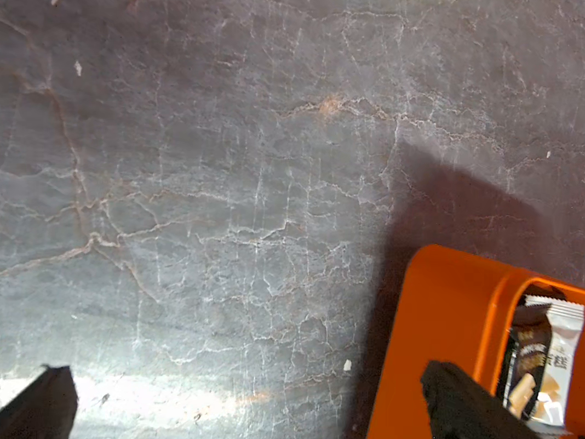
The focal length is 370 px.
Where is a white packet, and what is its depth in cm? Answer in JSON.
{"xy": [566, 314], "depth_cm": 25.8}
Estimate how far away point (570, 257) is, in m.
0.391
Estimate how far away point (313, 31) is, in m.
0.224
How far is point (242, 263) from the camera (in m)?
0.209
